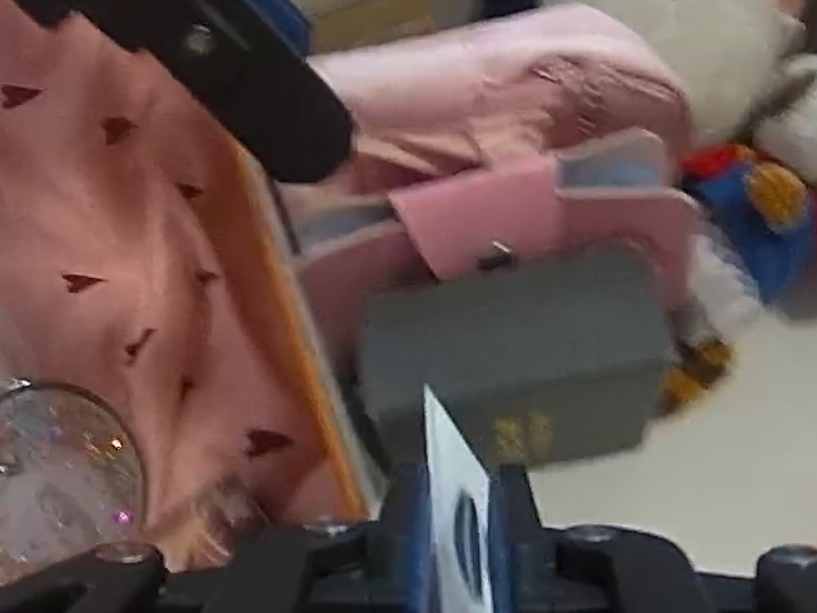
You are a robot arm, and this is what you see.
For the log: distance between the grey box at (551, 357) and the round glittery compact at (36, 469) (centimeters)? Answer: 16.0
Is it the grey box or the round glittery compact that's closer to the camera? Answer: grey box
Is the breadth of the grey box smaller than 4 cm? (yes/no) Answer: no
